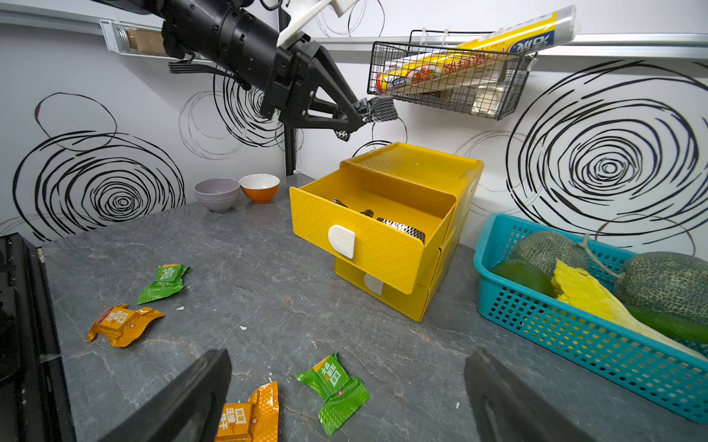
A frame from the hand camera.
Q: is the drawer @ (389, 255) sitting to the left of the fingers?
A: No
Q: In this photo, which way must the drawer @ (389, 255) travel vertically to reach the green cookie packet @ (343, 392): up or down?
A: Down
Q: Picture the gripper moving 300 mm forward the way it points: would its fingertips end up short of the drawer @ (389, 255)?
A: No
